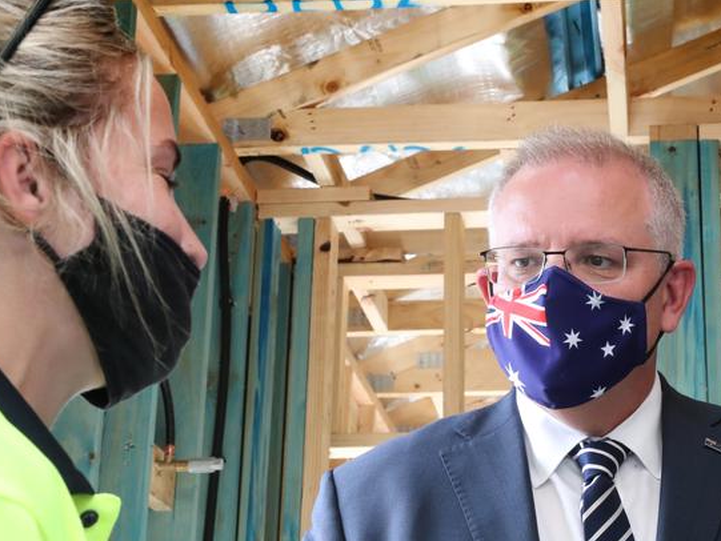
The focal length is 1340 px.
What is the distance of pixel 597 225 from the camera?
216 centimetres

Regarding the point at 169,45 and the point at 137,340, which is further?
the point at 169,45

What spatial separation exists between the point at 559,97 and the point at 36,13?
12.0 ft

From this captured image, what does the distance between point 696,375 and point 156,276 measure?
9.45ft

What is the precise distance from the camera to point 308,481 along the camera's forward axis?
4.78 metres

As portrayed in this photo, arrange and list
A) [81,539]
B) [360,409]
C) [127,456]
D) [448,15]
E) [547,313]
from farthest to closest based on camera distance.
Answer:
[360,409] > [448,15] > [127,456] > [547,313] > [81,539]

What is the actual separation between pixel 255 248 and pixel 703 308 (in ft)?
5.48

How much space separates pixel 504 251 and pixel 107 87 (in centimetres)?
92

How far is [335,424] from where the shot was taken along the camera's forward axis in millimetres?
5405

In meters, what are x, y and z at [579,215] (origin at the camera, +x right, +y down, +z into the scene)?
(0.35, -0.09, 2.16)

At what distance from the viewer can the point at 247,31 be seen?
14.3ft

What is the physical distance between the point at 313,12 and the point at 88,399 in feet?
9.84

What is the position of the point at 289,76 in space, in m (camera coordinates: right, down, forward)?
(-0.24, -0.65, 4.50)

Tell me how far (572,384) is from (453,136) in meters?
2.52

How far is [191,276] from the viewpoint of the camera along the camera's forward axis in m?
1.53

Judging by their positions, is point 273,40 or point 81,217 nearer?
point 81,217

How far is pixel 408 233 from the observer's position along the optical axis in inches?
216

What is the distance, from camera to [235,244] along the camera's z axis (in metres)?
4.78

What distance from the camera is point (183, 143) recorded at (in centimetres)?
444

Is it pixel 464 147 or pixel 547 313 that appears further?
pixel 464 147

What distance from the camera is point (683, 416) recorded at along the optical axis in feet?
6.89

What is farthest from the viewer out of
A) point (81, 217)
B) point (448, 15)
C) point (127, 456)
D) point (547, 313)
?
point (448, 15)

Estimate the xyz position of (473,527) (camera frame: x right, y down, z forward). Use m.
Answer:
(0.17, 0.38, 2.00)
